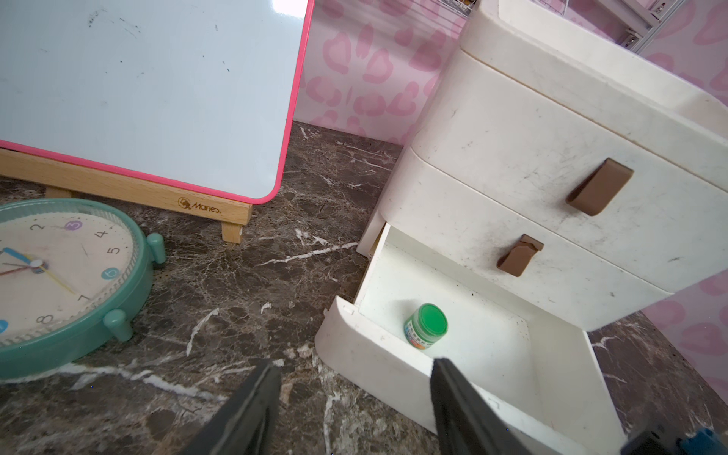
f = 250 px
- How wide does the small brown tab handle at (597, 190) measure? Answer in a sentence.
- In reality, the small brown tab handle at (597, 190) is 23 mm wide.
- What distance separates the small brown tab handle at (597, 190) from the teal alarm clock at (79, 256)? Reply in plain English.
- Straight-line distance, the small brown tab handle at (597, 190) to the teal alarm clock at (79, 256): 388 mm.
